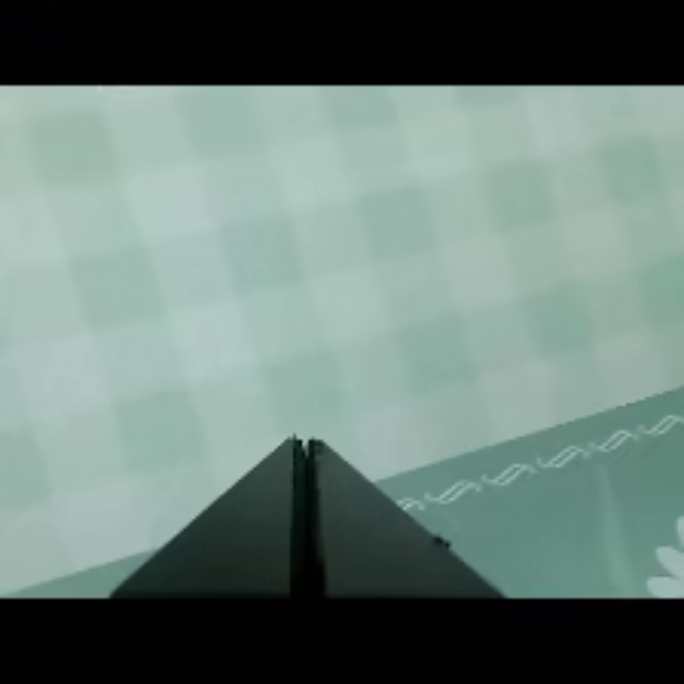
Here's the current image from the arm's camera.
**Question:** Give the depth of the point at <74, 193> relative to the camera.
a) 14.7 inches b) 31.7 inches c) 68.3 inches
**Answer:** a

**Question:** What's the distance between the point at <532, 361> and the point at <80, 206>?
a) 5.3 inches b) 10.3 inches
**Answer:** b

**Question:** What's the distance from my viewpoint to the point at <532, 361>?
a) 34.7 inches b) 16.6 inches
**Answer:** b

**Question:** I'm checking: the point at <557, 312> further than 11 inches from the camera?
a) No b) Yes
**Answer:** b

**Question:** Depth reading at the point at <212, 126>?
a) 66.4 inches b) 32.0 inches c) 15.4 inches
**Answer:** c

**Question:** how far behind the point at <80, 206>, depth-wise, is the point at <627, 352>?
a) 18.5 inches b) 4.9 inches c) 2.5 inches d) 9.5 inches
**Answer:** c

